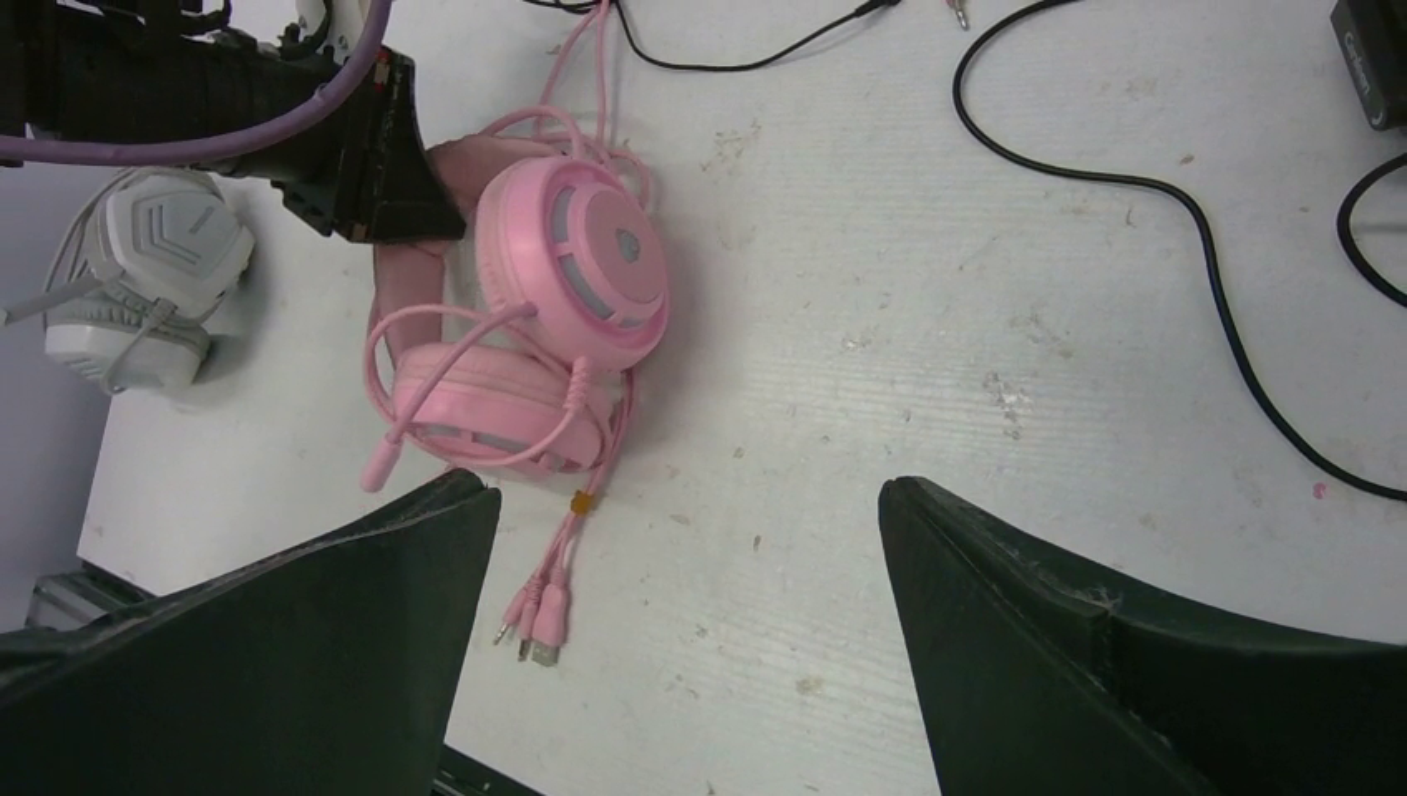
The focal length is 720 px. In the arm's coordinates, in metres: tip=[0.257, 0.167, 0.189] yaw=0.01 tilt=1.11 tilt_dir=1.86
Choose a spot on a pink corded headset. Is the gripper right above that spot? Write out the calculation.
Pink corded headset: pixel (495, 407)
Going straight down, the gripper lands at: (894, 502)
Offset right in the picture ~ -0.141 m
Offset up in the picture ~ 0.038 m
Picture right, in the arm's axes = (cos(yaw), sin(yaw)) = (cos(0.01), sin(0.01)) = (1.000, 0.010)
Picture up, in the arm's axes = (-sin(yaw), cos(yaw)) = (-0.010, 1.000)
Move = offset right * picture right + offset up * picture up = -0.141 * (1.000, 0.010) + 0.038 * (-0.010, 1.000) = (-0.141, 0.037) m
Goal = tip + move = (0.257, 0.167) + (-0.141, 0.037) = (0.116, 0.204) m
Length of the move = sqrt((-0.141)**2 + 0.037**2) = 0.146 m
Lined up (within 0.02 m)? 0.146 >= 0.02, so no
